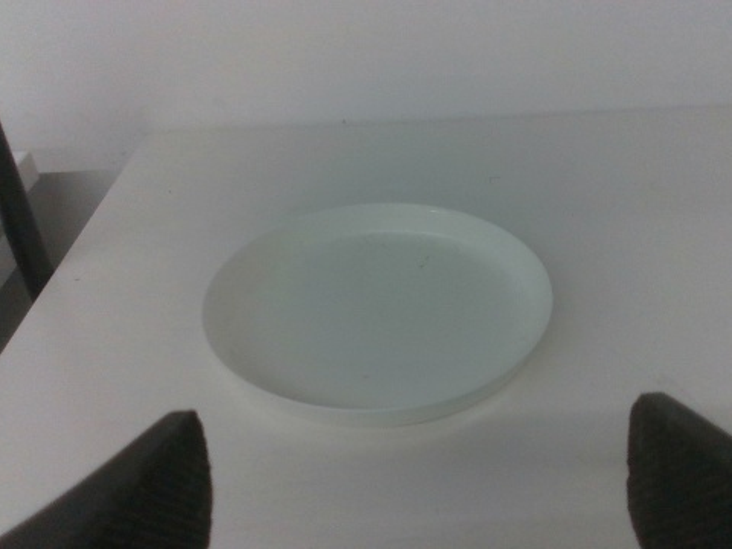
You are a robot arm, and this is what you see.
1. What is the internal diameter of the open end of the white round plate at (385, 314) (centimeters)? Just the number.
17.8
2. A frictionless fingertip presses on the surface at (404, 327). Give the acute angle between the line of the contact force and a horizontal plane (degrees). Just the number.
90
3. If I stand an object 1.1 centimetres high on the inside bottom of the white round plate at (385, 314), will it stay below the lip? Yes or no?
Yes.
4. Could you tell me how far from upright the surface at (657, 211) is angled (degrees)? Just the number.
90
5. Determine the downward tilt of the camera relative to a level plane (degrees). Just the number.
33
